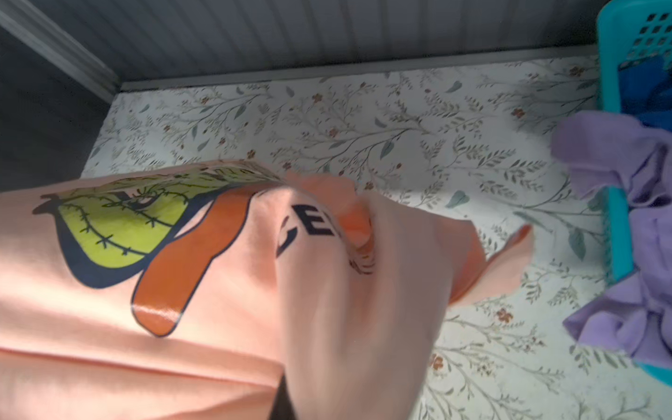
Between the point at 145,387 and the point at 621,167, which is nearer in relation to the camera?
the point at 145,387

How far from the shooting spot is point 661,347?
24.9cm

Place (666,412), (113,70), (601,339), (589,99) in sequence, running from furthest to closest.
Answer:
(113,70) > (589,99) > (666,412) > (601,339)

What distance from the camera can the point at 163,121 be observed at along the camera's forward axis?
23.89 inches

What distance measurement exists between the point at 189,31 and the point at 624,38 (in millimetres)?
629

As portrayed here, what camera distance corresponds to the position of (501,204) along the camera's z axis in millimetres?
410

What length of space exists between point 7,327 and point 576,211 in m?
0.486

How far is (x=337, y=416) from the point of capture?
2.75 inches

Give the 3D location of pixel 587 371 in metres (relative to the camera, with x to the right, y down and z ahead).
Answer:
(0.248, 0.147, 0.347)

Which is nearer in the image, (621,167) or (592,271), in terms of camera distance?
(621,167)

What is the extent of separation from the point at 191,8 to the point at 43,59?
373 mm

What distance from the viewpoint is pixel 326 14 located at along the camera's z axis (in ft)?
1.534

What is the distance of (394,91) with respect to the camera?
0.496m

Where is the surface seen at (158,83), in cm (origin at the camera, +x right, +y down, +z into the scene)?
(-40.6, -27.0, 67.0)

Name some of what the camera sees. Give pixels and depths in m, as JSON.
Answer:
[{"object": "yellow-green graphic", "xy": [115, 224], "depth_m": 0.118}]

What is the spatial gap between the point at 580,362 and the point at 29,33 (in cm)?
97.8

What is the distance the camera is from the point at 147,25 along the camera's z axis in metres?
0.536

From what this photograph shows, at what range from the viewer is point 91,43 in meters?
0.601
